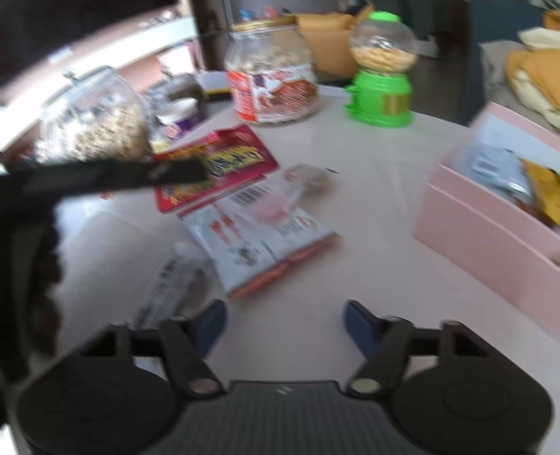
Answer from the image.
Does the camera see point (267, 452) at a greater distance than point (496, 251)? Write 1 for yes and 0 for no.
0

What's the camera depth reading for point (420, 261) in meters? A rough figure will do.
0.17

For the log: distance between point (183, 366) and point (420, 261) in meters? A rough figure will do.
0.17

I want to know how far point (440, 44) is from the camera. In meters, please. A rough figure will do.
1.85

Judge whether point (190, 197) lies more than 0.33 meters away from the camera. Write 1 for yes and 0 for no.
0

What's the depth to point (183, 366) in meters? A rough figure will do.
0.06

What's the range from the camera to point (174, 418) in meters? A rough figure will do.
0.04

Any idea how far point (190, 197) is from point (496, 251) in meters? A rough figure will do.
0.26

